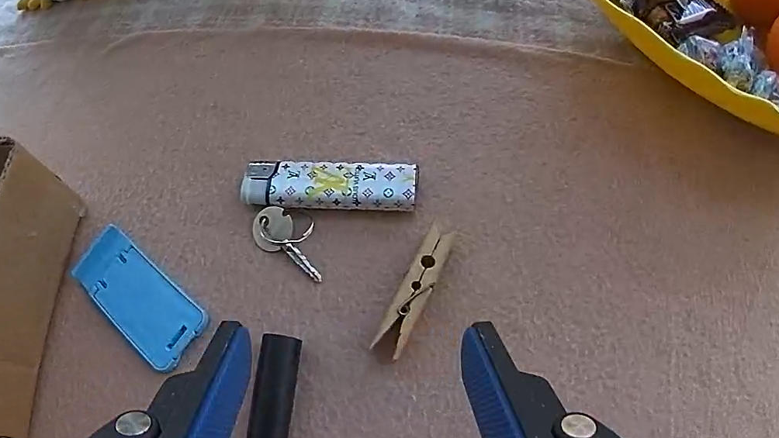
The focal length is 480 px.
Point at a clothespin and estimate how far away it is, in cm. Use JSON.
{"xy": [419, 284], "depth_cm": 18.9}
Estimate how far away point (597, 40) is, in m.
0.25
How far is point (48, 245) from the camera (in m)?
0.21
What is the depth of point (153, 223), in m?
0.23
